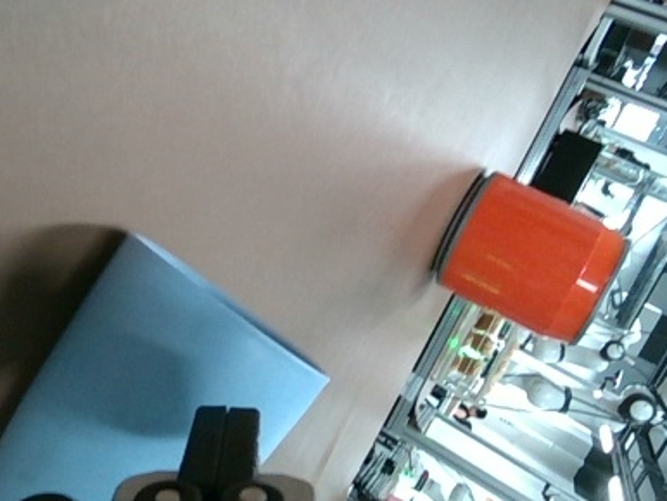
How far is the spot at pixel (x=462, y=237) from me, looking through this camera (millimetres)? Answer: 919 millimetres.
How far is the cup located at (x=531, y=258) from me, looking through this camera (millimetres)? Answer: 892 millimetres.
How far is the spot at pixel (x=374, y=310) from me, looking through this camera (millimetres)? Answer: 720 millimetres.
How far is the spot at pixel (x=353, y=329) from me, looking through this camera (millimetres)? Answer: 673 millimetres.
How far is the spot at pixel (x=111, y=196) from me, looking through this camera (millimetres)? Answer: 204 millimetres.
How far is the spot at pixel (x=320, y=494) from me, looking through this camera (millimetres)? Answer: 1115 millimetres.
